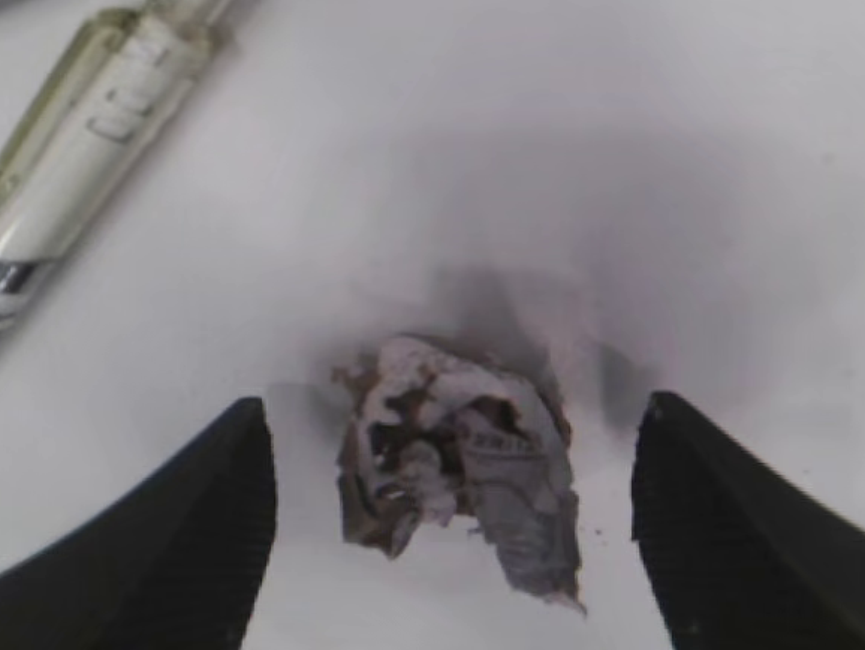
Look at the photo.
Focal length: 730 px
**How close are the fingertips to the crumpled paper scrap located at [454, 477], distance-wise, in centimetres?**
About 1.3 cm straight-line.

